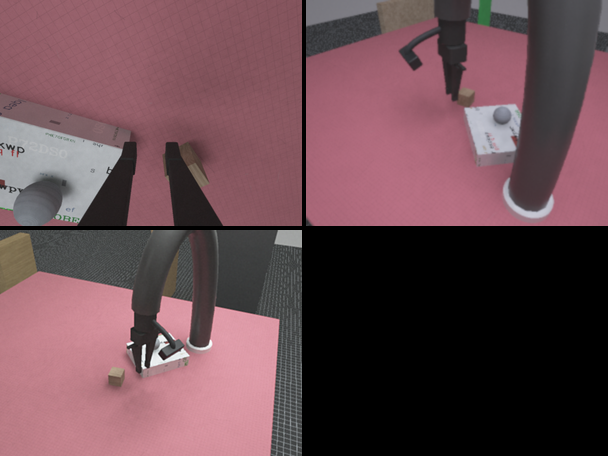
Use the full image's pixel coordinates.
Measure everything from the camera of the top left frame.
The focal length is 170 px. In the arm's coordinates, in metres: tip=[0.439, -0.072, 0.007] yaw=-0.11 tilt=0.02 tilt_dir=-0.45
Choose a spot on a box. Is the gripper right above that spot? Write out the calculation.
Box: pixel (55, 154)
Spot straight below the gripper: (150, 113)
Gap right in the picture ≈ -0.099 m
Gap up in the picture ≈ -0.028 m
Picture right, in the arm's axes = (cos(yaw), sin(yaw)) = (cos(-0.11), sin(-0.11)) = (0.994, -0.110)
Picture up, in the arm's axes = (-sin(yaw), cos(yaw)) = (0.110, 0.994)
Move = gap right · picture right + gap up · picture up = -0.099 · (0.994, -0.110) + (-0.028) · (0.110, 0.994) = (-0.101, -0.017) m
Goal = tip + move = (0.439, -0.072) + (-0.101, -0.017) = (0.338, -0.089) m
Distance to move = √((-0.101)² + (-0.017)²) = 0.102 m
Lined up (within 0.02 m)? 0.102 ≥ 0.02, so no
